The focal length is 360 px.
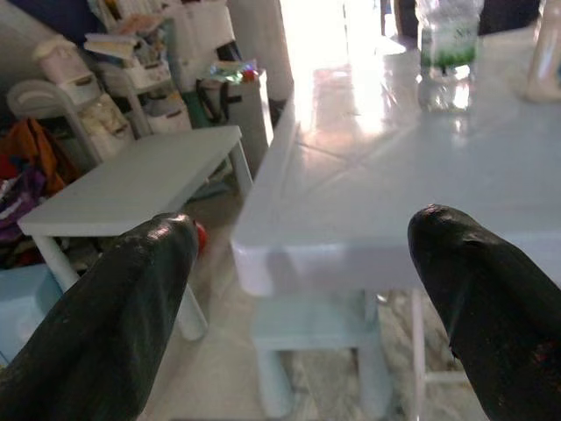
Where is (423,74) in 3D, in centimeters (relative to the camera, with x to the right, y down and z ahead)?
(16.0, -15.4, 40.7)

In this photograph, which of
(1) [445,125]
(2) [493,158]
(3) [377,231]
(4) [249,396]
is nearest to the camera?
(3) [377,231]

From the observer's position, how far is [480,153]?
0.297m

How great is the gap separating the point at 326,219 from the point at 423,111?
245mm

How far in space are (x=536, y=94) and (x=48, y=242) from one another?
1204 millimetres

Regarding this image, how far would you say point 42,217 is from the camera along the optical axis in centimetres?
102.5

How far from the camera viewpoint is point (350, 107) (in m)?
0.470

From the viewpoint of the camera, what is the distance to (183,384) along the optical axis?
971 millimetres

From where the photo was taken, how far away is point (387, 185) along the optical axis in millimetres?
269

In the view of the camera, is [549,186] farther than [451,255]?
Yes

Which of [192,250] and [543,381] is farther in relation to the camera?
[192,250]

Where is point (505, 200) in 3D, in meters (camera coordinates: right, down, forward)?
(0.141, -0.006, 0.226)

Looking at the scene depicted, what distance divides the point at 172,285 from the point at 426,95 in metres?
0.408

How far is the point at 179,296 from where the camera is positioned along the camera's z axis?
9.0 centimetres

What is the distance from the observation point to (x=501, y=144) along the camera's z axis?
12.05 inches

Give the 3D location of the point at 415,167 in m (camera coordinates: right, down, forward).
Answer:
(0.107, -0.034, 0.291)

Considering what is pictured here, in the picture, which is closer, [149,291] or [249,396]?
[149,291]

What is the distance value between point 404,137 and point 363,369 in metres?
0.584

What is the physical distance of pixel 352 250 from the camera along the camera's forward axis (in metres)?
0.208

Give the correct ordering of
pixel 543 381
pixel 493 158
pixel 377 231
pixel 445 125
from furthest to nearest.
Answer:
1. pixel 445 125
2. pixel 493 158
3. pixel 377 231
4. pixel 543 381

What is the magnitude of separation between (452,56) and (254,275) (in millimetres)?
321

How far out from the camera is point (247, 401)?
35.72 inches

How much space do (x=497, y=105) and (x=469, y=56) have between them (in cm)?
6.2
